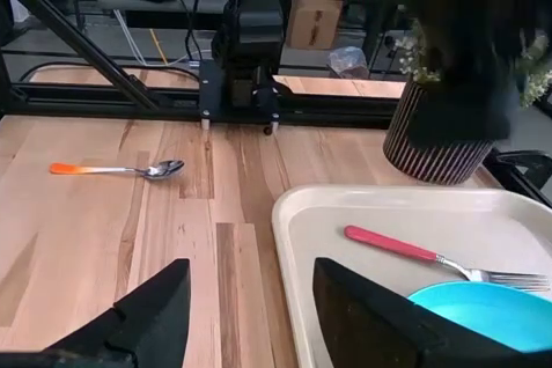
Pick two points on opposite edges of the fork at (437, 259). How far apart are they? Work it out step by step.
Physical size ≈ 21.3 cm
Opposite edges: (345, 235), (548, 289)
Apparent size = √((548 − 345)² + (289 − 235)²) = 210 px
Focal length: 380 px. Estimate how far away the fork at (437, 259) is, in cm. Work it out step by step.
Distance from the camera = focal length × physical size ÷ apparent size = 380 × 21.3 ÷ 210 = 38.5 cm
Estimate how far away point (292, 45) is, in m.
3.154
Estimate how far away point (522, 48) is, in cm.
27.3
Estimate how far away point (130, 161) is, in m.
0.496
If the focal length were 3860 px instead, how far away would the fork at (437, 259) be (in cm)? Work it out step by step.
Distance from the camera = focal length × physical size ÷ apparent size = 3860 × 21.3 ÷ 210 = 391.5 cm
